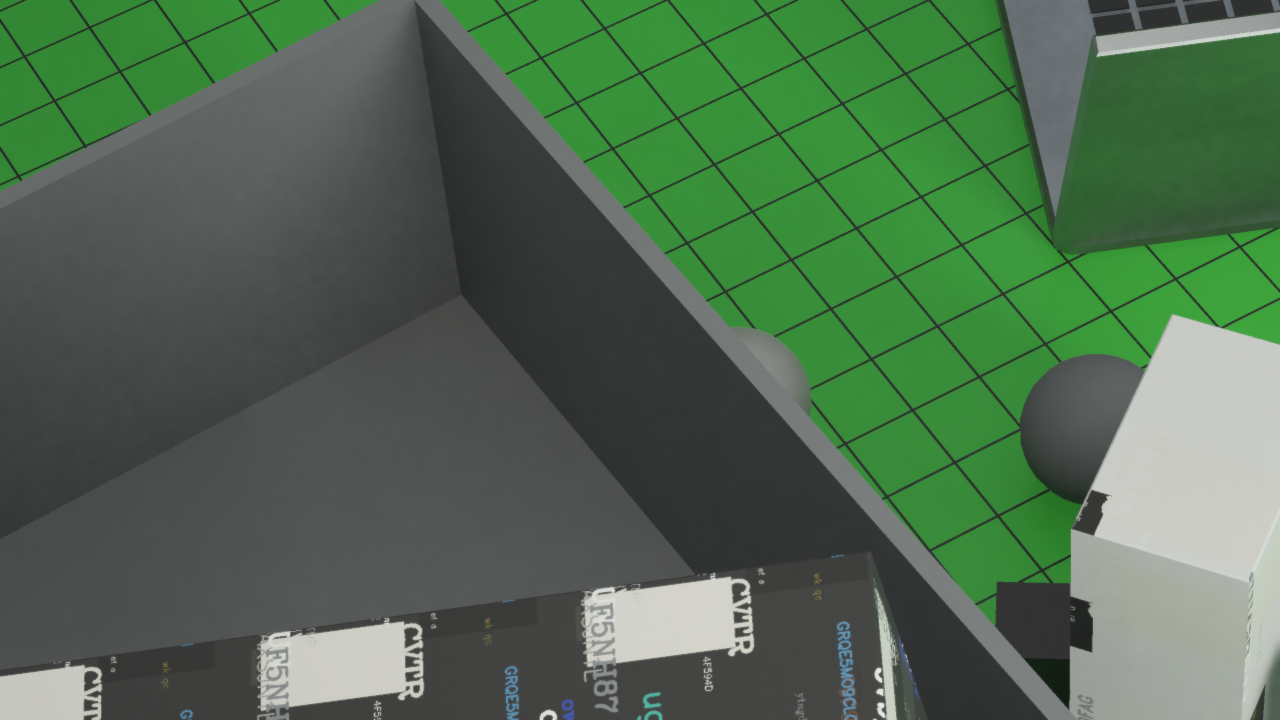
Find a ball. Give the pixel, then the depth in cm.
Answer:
(1076, 420), 159.1 cm

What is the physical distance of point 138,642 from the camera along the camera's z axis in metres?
1.62

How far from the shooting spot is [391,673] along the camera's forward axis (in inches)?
49.06

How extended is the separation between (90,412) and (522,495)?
0.17 meters

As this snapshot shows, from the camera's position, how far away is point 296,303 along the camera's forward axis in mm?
1662

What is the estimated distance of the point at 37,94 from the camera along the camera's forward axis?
1805 mm

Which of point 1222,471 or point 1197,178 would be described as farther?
point 1197,178

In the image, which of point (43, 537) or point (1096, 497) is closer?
point (1096, 497)

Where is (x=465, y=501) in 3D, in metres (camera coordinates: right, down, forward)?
(-0.066, 0.054, 1.649)

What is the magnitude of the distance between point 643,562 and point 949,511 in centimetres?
11.7

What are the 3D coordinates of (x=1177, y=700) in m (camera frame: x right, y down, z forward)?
(0.181, 0.114, 1.460)

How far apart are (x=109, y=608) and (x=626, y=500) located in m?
0.20

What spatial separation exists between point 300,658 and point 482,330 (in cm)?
46.0

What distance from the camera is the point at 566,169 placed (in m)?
1.53

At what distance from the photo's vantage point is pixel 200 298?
162.8 centimetres

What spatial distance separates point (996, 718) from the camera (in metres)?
1.41

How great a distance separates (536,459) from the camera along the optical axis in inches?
65.35
